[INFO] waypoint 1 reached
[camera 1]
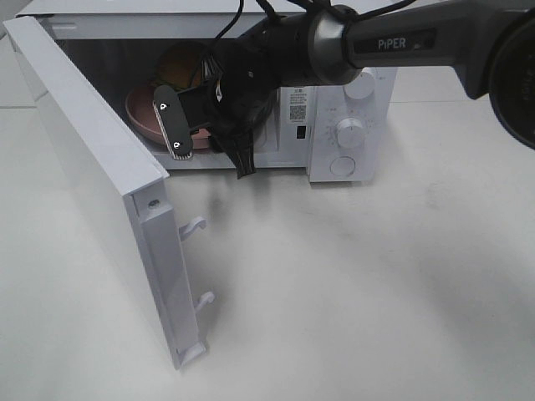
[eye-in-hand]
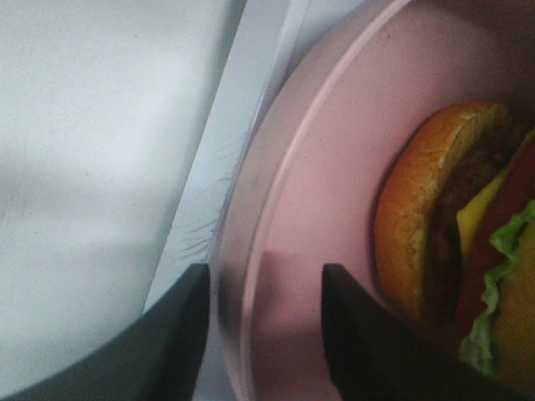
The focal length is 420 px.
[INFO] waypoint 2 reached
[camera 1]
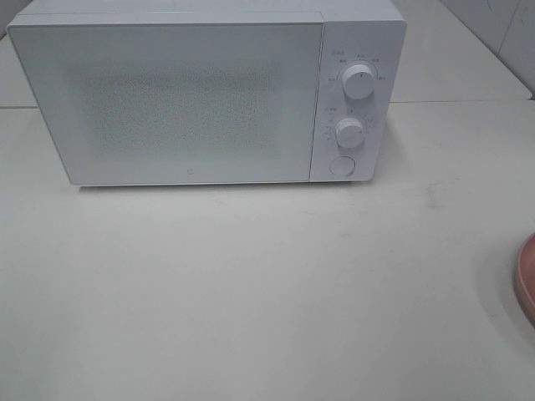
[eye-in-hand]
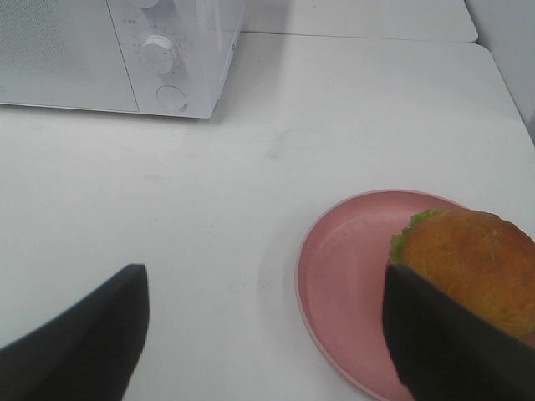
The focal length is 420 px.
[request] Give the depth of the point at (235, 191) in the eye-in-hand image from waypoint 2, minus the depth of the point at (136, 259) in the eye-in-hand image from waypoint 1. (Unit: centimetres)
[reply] 28.2
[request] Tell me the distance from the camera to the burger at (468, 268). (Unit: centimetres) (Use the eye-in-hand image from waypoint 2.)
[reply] 28.4
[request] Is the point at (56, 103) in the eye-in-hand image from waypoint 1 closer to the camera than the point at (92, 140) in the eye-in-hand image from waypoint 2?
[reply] Yep.
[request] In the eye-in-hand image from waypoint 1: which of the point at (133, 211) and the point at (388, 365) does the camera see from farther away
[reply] point at (133, 211)
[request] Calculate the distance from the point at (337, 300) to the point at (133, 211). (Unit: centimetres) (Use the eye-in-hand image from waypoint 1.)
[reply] 10.3
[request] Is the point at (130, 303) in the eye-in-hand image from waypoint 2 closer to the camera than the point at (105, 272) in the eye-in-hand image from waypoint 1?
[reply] Yep.
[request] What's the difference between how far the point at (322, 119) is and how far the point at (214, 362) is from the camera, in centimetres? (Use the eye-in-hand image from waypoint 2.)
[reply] 20.7
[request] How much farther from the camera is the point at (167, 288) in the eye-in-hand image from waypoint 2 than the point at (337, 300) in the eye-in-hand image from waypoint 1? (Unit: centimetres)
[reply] 27.8
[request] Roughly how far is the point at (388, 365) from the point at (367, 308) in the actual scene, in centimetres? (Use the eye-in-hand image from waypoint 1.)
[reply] 2.1
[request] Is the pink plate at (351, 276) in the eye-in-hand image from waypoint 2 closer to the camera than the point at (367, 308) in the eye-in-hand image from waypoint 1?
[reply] Nope.
